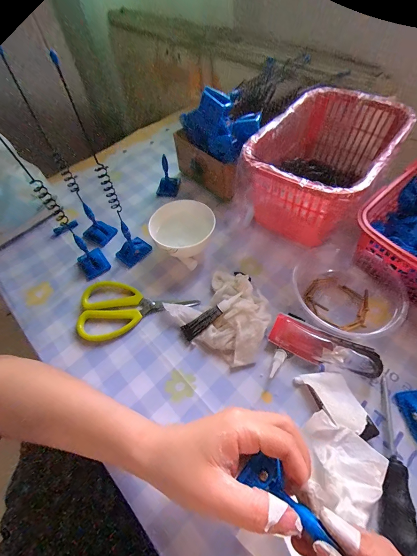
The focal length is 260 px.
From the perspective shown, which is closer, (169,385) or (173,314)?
(169,385)

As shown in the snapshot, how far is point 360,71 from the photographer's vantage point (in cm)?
41.1

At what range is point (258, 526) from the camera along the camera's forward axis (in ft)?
0.49

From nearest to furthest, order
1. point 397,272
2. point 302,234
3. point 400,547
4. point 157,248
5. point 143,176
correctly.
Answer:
point 400,547
point 397,272
point 302,234
point 157,248
point 143,176

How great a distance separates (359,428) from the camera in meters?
0.24

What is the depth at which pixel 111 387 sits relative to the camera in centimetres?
28.6

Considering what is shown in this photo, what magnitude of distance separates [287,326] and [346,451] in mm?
124

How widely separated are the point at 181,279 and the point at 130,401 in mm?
159

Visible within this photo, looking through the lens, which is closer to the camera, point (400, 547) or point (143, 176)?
point (400, 547)

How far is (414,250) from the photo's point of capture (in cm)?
33.1

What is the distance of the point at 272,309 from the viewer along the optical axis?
1.029 feet

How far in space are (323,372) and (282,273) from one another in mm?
134

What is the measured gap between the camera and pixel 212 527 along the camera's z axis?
220mm

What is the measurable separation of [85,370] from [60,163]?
358 millimetres

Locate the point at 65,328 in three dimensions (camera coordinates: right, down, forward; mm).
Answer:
(-177, 62, 325)

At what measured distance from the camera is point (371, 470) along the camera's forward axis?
0.705ft

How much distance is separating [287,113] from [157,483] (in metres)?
0.44

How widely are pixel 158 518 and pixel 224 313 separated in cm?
19.4

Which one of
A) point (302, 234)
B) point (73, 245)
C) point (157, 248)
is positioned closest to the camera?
point (302, 234)

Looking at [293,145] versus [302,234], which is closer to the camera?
[302,234]

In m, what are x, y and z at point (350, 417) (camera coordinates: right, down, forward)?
(0.135, 0.133, 0.250)

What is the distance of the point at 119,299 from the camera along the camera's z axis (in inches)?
13.40

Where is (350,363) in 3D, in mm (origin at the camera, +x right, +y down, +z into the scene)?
(150, 91, 279)
